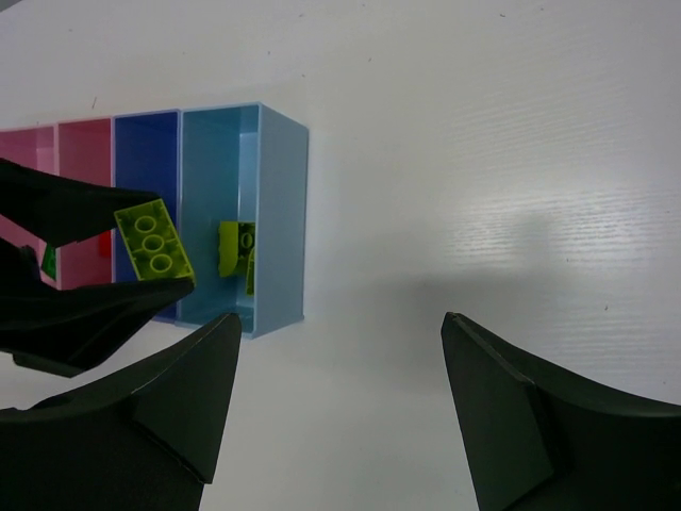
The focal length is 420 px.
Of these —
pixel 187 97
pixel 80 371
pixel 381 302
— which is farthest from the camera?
pixel 187 97

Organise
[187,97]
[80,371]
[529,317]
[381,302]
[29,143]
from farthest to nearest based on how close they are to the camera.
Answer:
[29,143] > [187,97] > [381,302] > [529,317] > [80,371]

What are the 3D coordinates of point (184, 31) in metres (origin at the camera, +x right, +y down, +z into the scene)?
(-0.159, -0.222, 0.402)

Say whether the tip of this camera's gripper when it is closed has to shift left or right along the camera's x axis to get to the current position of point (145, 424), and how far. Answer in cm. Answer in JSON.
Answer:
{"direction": "left", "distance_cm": 3.5}

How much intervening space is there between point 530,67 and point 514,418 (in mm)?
272

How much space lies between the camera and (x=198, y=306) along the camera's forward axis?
344mm

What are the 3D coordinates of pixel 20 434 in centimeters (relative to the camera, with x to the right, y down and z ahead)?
(-3.8, 2.0, 4.8)

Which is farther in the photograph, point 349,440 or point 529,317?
point 349,440

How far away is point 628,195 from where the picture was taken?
0.264 meters

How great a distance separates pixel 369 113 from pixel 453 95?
6.6 cm

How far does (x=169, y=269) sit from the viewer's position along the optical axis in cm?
26.3

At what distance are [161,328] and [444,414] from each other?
0.960 feet

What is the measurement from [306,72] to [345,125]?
0.059 m

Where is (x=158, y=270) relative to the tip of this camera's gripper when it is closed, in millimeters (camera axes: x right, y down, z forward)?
(-115, -15, 110)

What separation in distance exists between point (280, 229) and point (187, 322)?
10.2cm

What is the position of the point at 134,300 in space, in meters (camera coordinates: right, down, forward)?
(-0.122, 0.023, 0.238)

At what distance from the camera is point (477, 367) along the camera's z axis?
0.111 metres

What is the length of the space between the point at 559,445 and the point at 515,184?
0.250 meters

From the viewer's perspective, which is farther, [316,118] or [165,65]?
[165,65]

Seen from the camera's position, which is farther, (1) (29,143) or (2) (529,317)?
(1) (29,143)

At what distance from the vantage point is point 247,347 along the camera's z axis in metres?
0.388

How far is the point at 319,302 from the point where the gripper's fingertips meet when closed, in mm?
208

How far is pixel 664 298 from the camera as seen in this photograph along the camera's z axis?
25.9 cm

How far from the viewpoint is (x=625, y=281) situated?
0.267m

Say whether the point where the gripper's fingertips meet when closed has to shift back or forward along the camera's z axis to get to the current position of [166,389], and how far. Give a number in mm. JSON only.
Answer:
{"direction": "back", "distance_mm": 62}

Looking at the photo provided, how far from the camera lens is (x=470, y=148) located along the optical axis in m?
0.302

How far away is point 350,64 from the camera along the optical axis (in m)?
0.336
